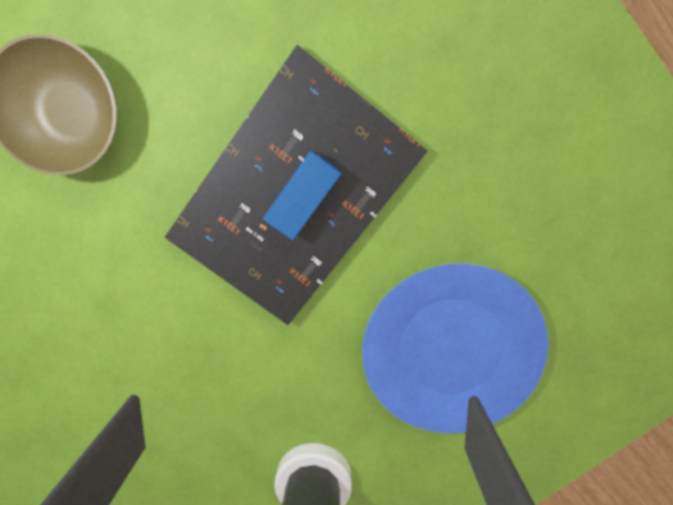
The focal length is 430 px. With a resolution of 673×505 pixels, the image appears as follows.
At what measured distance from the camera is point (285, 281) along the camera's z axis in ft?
1.462

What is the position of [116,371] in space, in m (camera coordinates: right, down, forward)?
(-0.254, 0.136, 0.493)

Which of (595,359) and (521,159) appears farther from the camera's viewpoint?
(595,359)

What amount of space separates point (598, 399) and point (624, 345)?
0.070 m

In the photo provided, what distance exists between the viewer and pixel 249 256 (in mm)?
440

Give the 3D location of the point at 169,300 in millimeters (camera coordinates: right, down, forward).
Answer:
(-184, 52, 470)

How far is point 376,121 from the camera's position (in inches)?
15.90

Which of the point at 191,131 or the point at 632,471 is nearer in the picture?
the point at 191,131

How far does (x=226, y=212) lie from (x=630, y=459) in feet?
5.436

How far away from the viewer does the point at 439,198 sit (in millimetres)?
435

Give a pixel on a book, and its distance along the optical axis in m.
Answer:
(264, 168), 0.418 m

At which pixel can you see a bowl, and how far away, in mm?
(49, 104), 419 mm

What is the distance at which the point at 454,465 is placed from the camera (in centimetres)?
51.3

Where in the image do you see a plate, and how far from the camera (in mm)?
[454,346], 471 mm

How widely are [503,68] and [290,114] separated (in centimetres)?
20.9

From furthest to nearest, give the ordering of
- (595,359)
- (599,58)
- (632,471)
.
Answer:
1. (632,471)
2. (595,359)
3. (599,58)

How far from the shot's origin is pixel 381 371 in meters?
0.471

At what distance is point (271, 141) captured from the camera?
0.411m

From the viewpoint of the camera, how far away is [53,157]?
419 millimetres

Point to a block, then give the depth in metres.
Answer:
[301, 195], 0.398 metres

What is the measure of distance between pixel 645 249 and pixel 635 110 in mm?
142
